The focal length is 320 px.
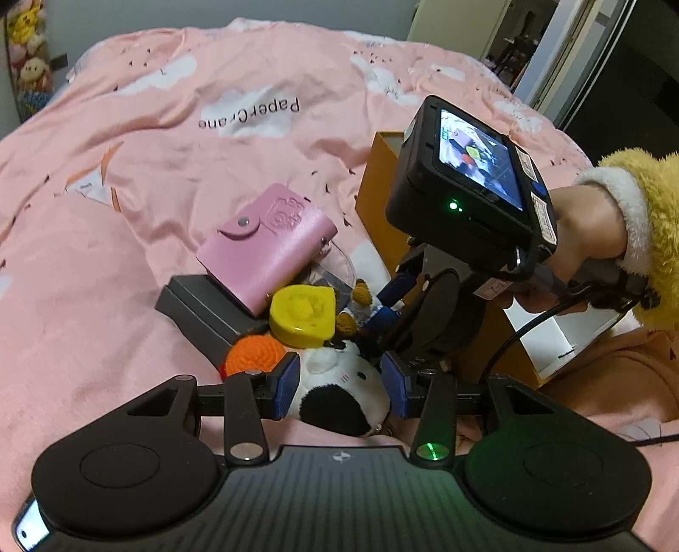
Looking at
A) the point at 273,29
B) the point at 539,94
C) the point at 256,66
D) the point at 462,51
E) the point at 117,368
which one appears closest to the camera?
the point at 117,368

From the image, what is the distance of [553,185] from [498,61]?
468.3 centimetres

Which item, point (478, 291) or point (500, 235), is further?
point (478, 291)

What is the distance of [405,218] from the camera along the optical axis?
12.3cm

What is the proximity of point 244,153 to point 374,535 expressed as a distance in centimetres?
46.4

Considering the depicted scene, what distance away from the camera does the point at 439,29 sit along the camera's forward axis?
5.409ft

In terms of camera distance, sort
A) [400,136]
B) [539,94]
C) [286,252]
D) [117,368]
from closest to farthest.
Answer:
[117,368]
[286,252]
[400,136]
[539,94]

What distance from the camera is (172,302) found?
0.692ft

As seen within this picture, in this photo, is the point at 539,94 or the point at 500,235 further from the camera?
the point at 539,94

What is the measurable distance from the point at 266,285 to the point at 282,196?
0.084 m

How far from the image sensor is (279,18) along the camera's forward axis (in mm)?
1382

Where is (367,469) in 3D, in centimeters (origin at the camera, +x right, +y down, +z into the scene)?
(0.6, 3.7, 5.5)

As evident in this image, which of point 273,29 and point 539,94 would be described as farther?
point 539,94

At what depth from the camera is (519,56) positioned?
3.110 metres

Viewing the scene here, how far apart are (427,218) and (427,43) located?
2.442 metres

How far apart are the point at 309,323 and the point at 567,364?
0.215 m

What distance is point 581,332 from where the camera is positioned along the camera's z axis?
0.311 metres

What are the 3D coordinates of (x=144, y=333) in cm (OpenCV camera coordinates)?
(-12.6, 3.2, 17.6)

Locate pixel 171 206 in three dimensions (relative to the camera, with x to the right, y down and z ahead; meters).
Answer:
(-0.184, -0.084, 0.304)

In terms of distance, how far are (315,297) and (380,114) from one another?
0.415m

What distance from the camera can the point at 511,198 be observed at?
11.6 cm

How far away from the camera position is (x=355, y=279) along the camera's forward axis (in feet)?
1.012

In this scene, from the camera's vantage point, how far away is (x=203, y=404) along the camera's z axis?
3.46 inches
